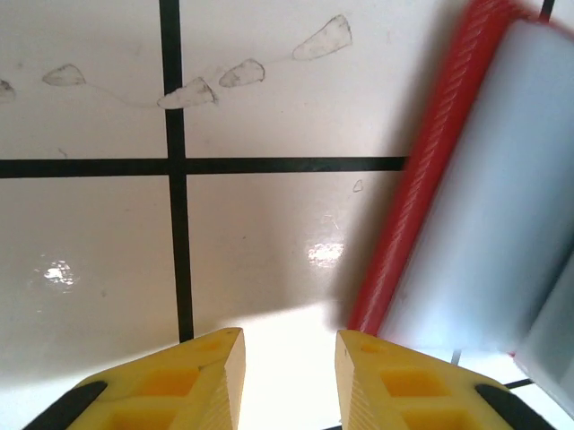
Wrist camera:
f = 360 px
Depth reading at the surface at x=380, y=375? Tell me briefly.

6.7 centimetres or so.

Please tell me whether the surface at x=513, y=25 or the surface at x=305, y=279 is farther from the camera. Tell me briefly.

The surface at x=305, y=279.

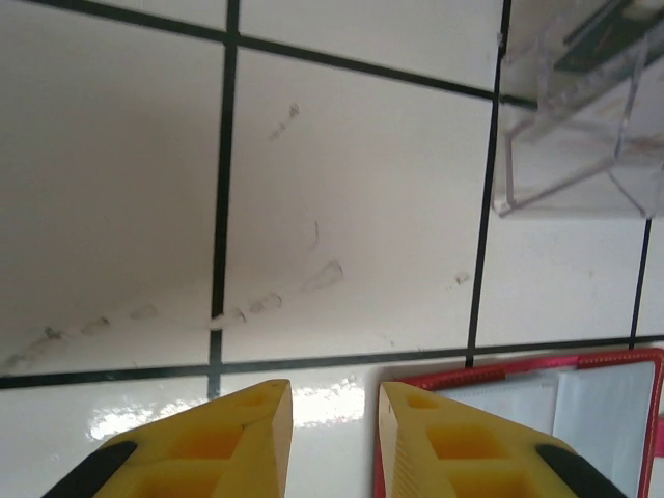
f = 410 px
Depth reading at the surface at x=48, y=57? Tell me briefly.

10.4 centimetres or so.

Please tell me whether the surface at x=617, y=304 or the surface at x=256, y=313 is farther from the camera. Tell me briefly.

The surface at x=617, y=304.

